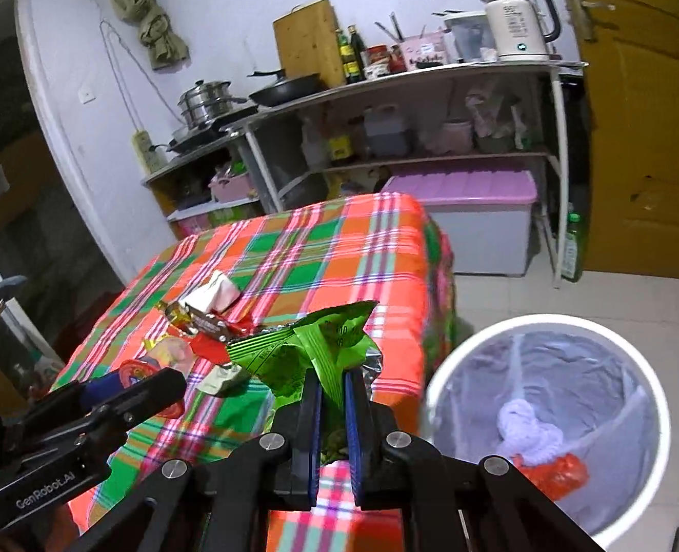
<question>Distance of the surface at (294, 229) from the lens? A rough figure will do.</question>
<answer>The camera is 53 cm from the surface at (294, 229).</answer>
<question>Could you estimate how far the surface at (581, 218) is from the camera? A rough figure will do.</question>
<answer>82 cm from the camera.</answer>
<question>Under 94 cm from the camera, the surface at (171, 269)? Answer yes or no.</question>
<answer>Yes.</answer>
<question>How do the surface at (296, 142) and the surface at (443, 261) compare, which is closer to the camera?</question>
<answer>The nearer one is the surface at (443, 261).</answer>
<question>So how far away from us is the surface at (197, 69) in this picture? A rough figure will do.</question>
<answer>It's about 137 cm away.</answer>
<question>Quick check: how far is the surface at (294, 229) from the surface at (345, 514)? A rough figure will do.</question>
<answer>approx 45 cm</answer>
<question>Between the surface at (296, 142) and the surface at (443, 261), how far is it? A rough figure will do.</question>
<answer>Estimated: 105 cm.</answer>
